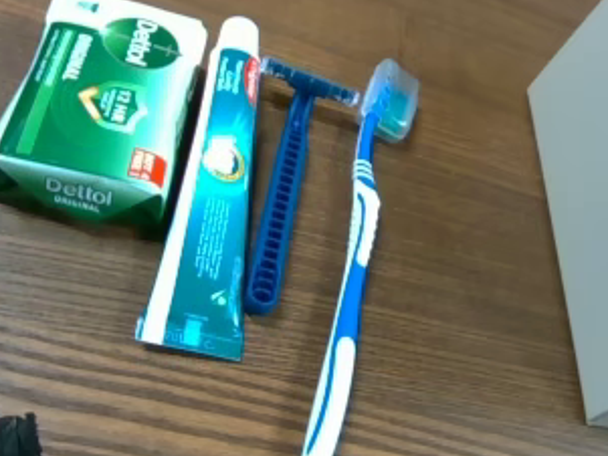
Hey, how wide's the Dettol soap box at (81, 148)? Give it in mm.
The width of the Dettol soap box at (81, 148) is 52 mm.
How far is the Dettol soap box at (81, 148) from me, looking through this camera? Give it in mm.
Looking through the camera, the Dettol soap box at (81, 148) is about 206 mm away.
